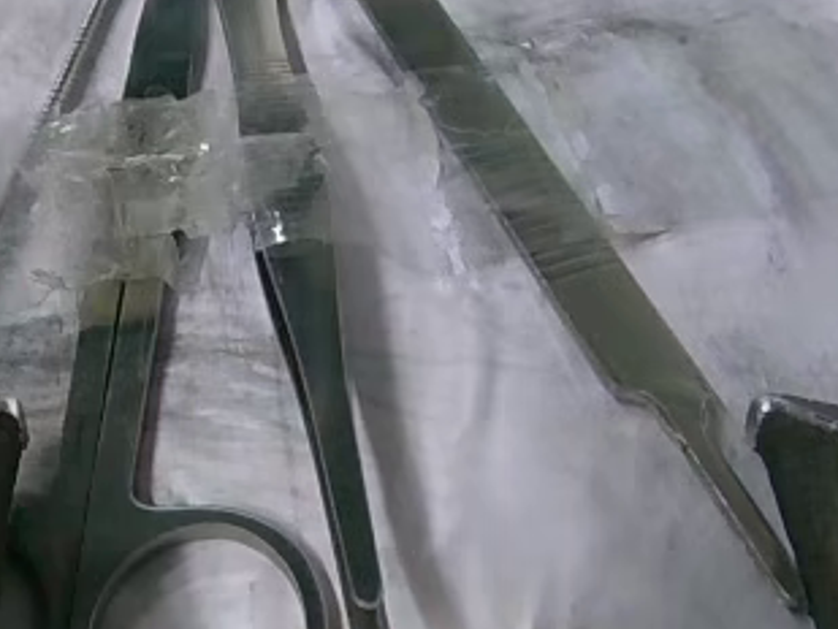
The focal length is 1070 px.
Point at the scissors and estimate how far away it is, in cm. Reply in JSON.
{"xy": [104, 532], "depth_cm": 9.6}
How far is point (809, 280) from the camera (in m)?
0.11
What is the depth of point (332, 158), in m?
0.12
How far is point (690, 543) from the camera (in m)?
0.09
